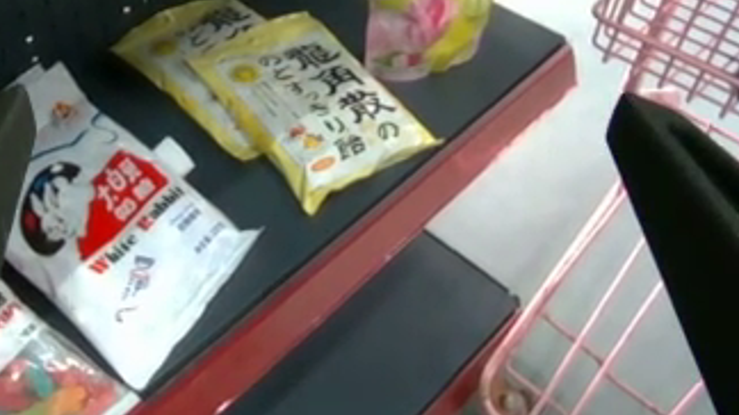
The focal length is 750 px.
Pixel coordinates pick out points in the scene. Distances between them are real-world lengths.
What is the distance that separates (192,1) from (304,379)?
426 mm

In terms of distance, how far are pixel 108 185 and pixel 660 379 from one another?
762mm

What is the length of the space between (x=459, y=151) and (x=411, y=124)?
44 mm

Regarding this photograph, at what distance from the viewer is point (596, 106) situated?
4.370 ft

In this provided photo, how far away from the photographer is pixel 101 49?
620mm

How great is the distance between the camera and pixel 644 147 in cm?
12.2

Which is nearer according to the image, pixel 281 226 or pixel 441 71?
pixel 281 226

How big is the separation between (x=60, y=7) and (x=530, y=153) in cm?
84.1

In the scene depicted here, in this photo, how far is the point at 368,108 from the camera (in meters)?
0.586

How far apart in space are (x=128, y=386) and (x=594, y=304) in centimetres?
75.5

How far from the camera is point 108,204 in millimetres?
478

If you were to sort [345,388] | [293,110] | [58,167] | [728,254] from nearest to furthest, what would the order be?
1. [728,254]
2. [58,167]
3. [293,110]
4. [345,388]

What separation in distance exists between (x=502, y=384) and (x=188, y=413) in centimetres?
50.4

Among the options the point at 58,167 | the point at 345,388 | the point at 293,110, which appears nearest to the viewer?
the point at 58,167

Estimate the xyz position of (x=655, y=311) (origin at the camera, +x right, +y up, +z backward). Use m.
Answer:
(0.372, -0.135, -1.060)

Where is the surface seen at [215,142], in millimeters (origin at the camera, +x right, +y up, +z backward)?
(-121, 50, -568)

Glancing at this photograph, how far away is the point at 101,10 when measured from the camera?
0.600 meters

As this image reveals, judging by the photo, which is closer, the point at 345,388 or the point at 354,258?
the point at 354,258

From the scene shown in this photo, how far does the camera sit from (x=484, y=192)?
117.1 cm

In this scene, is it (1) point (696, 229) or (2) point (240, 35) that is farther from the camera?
(2) point (240, 35)

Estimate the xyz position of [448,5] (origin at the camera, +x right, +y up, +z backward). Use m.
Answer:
(0.062, 0.163, -0.608)

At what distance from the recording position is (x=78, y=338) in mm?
453

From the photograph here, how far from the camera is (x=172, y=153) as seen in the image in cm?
52.8
